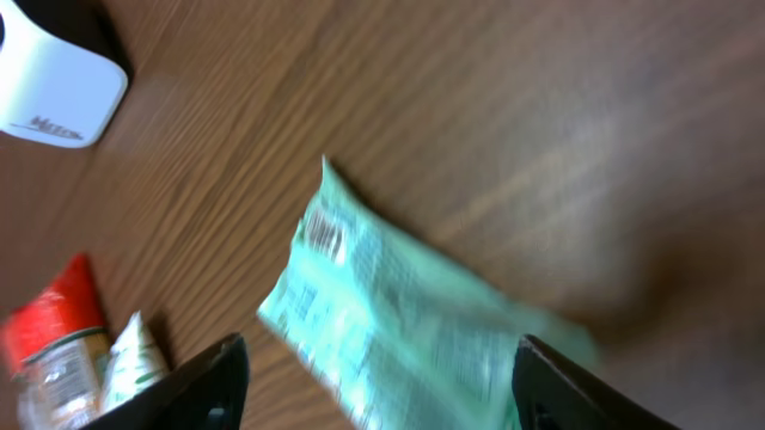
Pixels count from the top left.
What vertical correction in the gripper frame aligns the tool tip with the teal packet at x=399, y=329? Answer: 3.4 centimetres down.
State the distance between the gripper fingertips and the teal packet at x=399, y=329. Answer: 6.0 centimetres.
